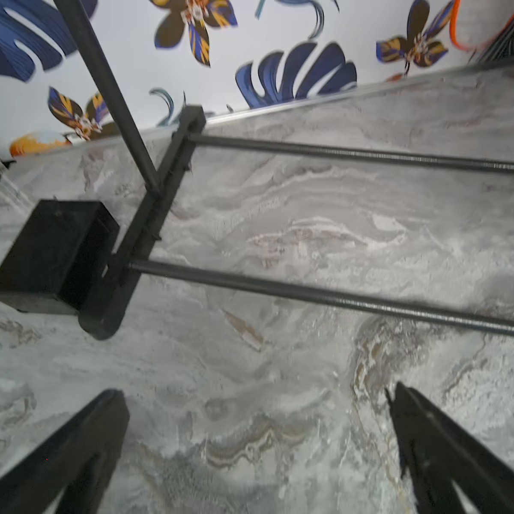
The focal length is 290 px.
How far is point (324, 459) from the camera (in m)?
0.207
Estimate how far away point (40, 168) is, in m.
0.403
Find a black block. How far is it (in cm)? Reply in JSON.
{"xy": [51, 266], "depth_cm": 25.8}
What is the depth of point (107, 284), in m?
0.269
